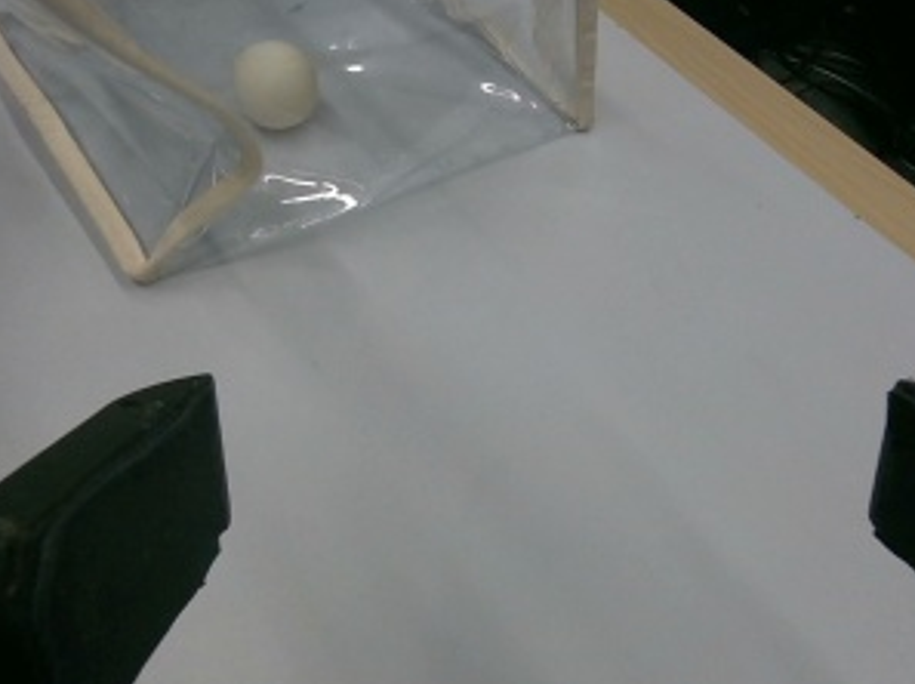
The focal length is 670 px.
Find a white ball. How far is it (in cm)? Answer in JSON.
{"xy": [278, 87], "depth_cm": 31.8}
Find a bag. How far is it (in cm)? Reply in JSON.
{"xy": [442, 75], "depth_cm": 37.7}
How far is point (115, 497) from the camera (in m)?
0.063
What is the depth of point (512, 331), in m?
0.285
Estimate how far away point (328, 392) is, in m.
0.253
